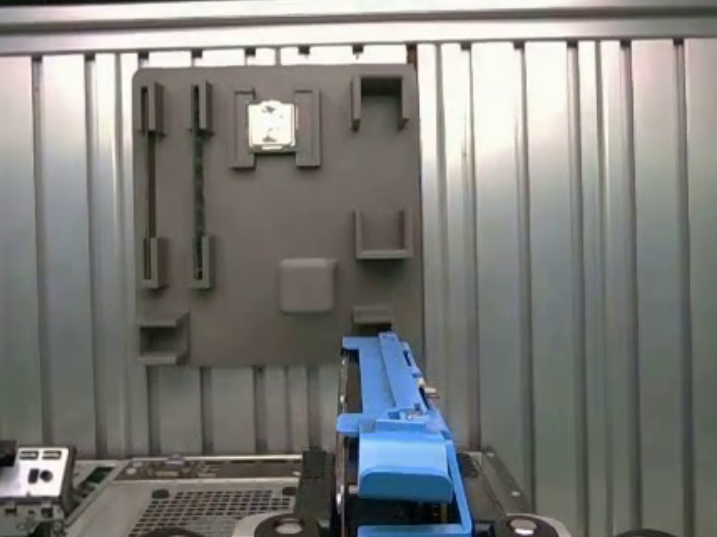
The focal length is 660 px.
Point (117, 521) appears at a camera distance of 39 cm.
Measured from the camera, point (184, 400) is 49 cm away.
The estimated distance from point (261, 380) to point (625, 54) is 36 cm.
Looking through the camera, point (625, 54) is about 49 cm away.
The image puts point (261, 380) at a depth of 50 cm.
